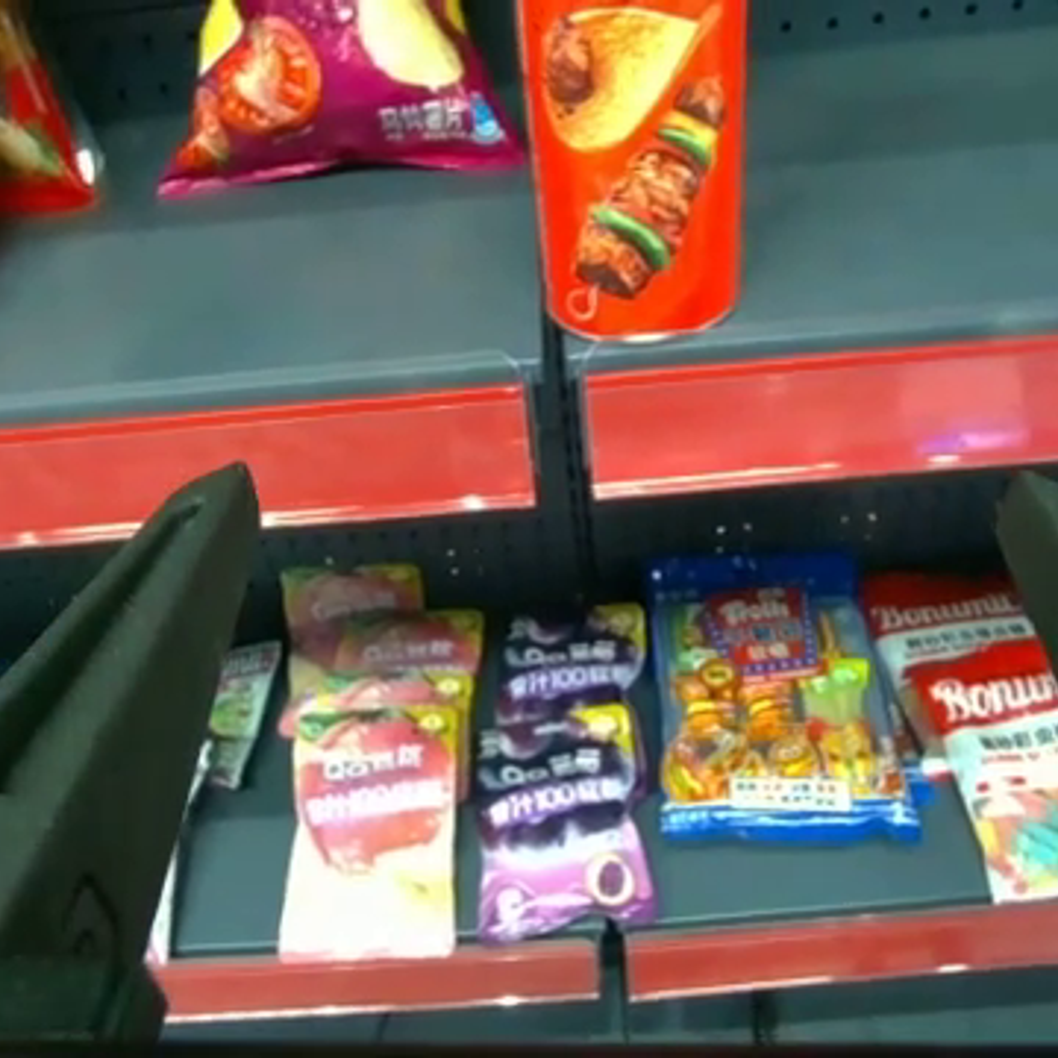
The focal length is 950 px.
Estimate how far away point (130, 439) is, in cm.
30.3
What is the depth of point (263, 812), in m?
0.662
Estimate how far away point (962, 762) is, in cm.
61.5
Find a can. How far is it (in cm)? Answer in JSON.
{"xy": [633, 60], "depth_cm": 25.3}
